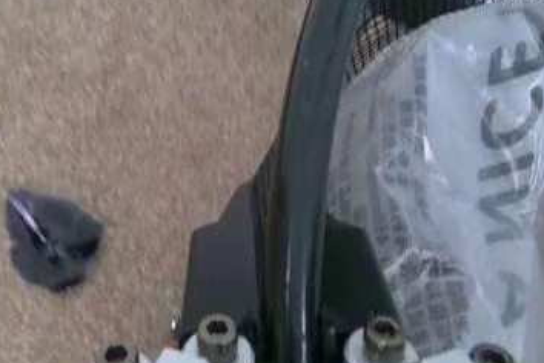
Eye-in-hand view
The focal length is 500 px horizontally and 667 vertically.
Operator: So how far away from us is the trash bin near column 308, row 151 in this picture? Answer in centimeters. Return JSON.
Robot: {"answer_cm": 10.2}
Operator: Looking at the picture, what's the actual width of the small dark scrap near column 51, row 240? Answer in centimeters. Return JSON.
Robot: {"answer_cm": 5.7}
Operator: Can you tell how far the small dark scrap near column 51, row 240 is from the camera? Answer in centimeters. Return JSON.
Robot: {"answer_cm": 32.9}
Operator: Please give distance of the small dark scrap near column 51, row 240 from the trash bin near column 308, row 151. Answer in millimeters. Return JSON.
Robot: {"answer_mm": 264}
